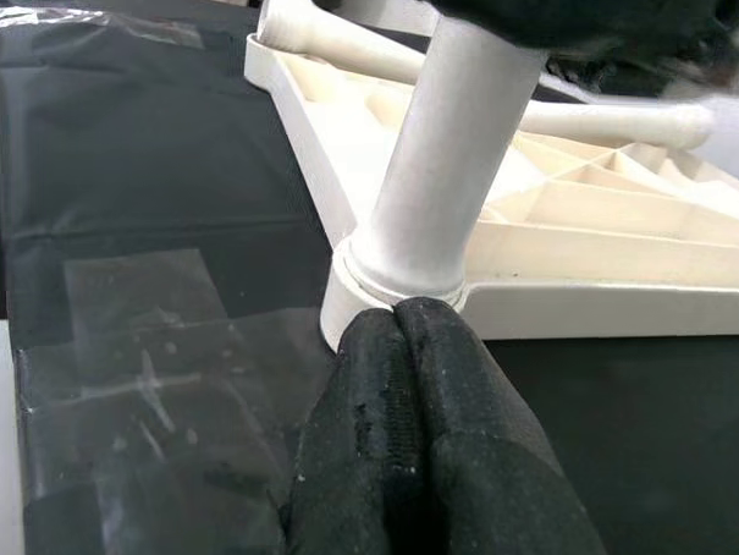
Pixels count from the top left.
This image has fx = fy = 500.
i need the depth for the surface at column 138, row 514
(in centimetres) No need to be exact. Tell me briefly. 12 cm.
Give me the depth of the surface at column 404, row 412. (in centimetres) No need to be exact. Tell me briefly. Close to 6 cm.
how far away is the surface at column 219, row 40 from the camera in this shot
(in centimetres) No need to be exact. Tell me briefly. 47 cm or so.
Estimate how far from the lens the surface at column 11, row 234 is. (in centimetres) No need to be exact. Tell me briefly. I'd say 19 cm.
The surface at column 111, row 209 and the surface at column 210, row 179: which is further from the camera? Tell me briefly. My answer is the surface at column 210, row 179.
What's the depth of the surface at column 88, row 311 in this frame in centimetres? No need to be exact. Tell me briefly. Its depth is about 17 cm.
